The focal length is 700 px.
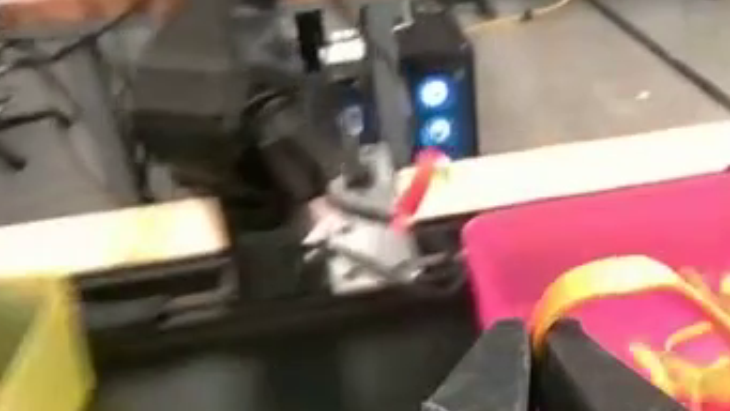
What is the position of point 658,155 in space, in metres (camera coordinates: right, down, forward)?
(0.238, -0.042, 0.539)

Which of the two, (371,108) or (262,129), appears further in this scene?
(371,108)

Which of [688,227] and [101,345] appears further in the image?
[101,345]

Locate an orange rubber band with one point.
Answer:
(619, 275)

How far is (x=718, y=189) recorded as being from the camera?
1.230 feet

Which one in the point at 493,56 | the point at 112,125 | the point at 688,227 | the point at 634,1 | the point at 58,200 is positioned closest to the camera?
the point at 688,227

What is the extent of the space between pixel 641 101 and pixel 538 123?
1.497ft

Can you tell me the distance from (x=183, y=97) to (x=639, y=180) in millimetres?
335

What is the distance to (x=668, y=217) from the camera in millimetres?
381

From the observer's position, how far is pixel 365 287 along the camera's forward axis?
1.343 ft

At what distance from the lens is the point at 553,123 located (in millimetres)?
2601

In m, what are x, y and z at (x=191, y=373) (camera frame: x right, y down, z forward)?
(-0.093, 0.093, 0.398)

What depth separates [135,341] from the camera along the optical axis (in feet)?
1.366

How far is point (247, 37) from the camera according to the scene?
347 mm

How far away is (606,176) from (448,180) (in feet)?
0.406

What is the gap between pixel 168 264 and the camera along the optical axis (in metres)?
0.454

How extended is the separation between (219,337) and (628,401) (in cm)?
36.7

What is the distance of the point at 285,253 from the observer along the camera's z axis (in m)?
0.400
